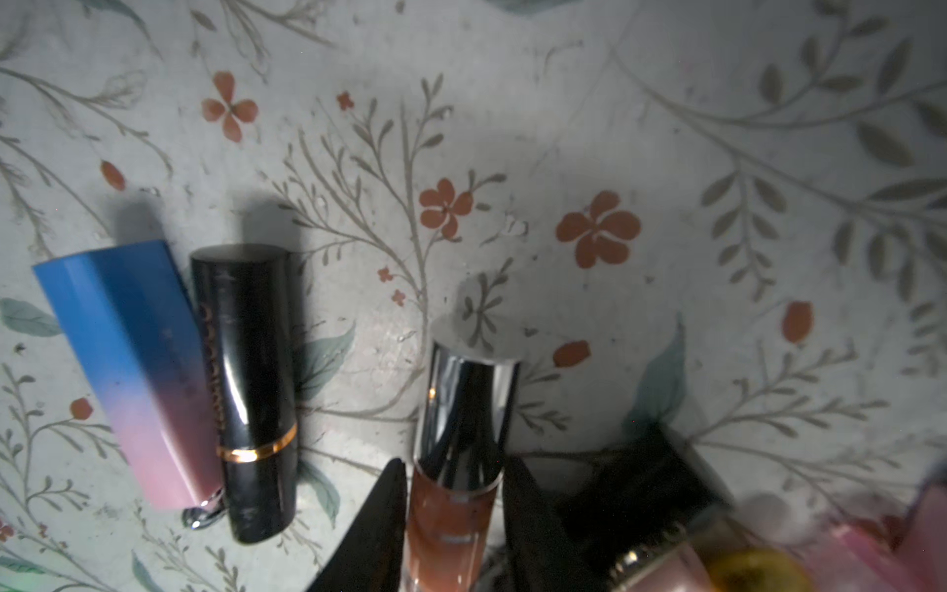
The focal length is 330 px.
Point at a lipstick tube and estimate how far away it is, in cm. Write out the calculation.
Pixel: (464, 410)
Opposite edges: (413, 464), (500, 479)
Apparent span = √((500 - 413)² + (479 - 464)²) = 88 px
Actual span ≈ 2.2 cm
Depth = focal length · actual span / apparent span = 330 · 2.2 / 88 = 8.3 cm
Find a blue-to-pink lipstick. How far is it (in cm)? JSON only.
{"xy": [128, 358], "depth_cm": 8.0}
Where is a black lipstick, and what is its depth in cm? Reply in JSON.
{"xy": [246, 385], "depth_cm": 8.0}
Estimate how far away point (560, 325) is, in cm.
8.3
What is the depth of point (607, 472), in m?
0.09
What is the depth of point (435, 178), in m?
0.08
